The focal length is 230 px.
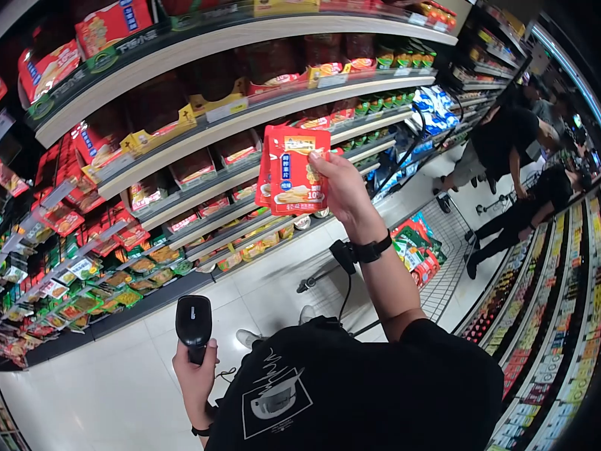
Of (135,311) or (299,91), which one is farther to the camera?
(135,311)

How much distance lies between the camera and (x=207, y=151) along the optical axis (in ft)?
1.957

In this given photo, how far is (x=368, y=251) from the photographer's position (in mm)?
407

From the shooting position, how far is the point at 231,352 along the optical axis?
1.268 metres

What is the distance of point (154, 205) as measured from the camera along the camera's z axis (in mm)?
557

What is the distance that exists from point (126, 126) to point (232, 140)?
31.6 centimetres

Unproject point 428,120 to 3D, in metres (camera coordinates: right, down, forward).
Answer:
(0.681, -0.545, 0.985)

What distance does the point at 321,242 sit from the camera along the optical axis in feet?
5.352

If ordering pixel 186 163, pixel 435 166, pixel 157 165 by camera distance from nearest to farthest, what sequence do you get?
pixel 157 165
pixel 186 163
pixel 435 166

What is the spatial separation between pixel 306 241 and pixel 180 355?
1.334 meters

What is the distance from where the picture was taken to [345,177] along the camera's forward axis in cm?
38.3

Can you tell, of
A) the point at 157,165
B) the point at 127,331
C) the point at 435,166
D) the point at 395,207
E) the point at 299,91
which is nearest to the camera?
the point at 157,165

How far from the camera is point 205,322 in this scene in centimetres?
34.3

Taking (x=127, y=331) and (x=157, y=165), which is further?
(x=127, y=331)

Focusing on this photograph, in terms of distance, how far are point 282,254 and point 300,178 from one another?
1.222 m

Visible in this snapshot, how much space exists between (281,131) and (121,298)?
1262 millimetres

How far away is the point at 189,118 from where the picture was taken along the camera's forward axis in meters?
0.397

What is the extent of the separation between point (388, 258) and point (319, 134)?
0.260 meters

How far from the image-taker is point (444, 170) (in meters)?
2.258

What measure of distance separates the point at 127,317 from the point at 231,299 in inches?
32.17

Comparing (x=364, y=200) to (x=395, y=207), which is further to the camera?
(x=395, y=207)

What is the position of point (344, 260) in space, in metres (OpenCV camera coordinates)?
(0.085, 0.067, 0.433)

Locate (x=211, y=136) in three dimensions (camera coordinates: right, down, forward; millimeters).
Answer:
(-193, -196, 452)
